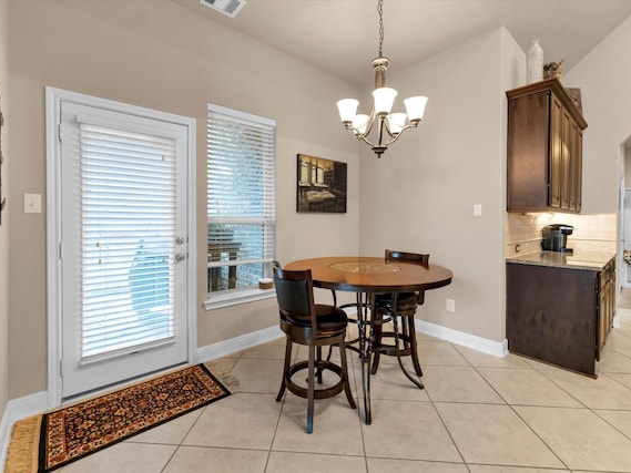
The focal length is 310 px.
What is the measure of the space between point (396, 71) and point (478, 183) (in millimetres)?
1706

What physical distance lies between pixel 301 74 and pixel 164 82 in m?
1.53

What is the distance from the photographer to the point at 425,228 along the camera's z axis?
345cm

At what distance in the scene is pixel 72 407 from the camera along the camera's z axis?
196cm

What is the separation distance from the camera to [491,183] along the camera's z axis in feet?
9.54

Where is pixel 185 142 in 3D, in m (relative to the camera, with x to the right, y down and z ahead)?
(-1.08, -0.78, 2.51)

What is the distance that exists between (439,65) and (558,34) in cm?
113

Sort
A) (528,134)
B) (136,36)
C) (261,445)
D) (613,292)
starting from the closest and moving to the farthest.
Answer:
1. (261,445)
2. (136,36)
3. (528,134)
4. (613,292)

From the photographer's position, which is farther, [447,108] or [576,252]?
[576,252]

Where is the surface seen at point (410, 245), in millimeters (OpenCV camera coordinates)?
(1084, 101, 3581)

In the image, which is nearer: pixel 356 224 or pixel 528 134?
pixel 528 134

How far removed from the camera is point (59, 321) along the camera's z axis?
196 centimetres

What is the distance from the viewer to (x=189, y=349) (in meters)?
2.56

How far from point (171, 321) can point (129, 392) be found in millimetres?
548

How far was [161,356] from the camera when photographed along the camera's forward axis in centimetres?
242

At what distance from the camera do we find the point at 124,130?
2.19 meters

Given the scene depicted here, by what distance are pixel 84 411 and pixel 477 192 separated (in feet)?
11.7

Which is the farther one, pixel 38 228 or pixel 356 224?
pixel 356 224

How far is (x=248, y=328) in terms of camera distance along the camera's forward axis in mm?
2988

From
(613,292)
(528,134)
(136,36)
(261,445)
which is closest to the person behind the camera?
(261,445)

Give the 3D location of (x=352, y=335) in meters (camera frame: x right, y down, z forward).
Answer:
(0.40, 1.09, 3.42)

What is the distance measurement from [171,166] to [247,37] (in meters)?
1.50

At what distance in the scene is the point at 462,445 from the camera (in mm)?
1740
